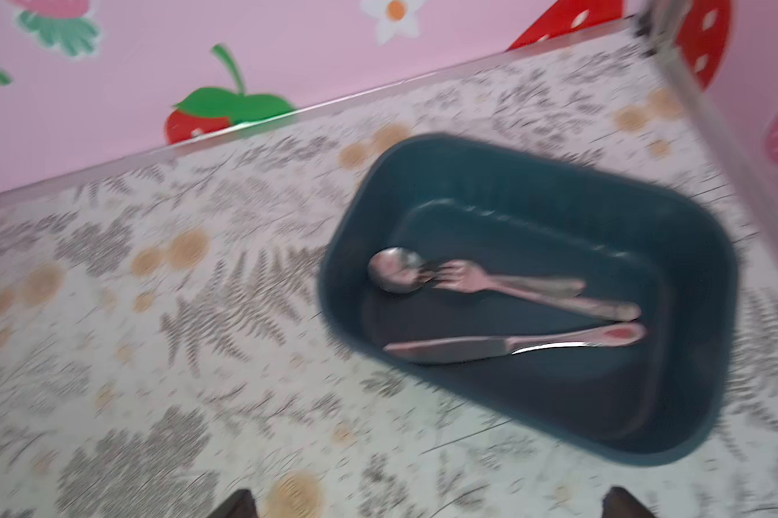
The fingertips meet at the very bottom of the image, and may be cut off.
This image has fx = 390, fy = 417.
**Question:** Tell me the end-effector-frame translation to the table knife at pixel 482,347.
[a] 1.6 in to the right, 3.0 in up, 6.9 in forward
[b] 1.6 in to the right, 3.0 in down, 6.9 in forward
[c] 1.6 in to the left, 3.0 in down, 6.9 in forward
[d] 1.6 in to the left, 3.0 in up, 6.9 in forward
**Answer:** b

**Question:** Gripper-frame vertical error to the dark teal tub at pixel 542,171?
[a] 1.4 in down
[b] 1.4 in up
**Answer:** b

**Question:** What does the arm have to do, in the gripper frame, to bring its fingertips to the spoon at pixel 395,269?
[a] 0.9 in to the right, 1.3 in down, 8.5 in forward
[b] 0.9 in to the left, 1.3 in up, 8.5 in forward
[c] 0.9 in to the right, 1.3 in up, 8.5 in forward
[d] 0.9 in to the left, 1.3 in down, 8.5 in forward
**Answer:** d

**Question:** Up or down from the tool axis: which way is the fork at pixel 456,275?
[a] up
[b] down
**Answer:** b

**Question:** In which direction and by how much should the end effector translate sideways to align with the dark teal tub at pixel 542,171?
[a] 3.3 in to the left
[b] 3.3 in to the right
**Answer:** b

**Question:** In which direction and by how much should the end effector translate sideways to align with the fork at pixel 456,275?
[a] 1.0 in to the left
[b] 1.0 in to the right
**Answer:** b

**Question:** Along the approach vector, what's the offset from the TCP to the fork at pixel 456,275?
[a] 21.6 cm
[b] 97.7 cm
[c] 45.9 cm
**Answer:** a

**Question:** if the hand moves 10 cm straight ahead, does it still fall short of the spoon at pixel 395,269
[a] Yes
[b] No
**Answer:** a

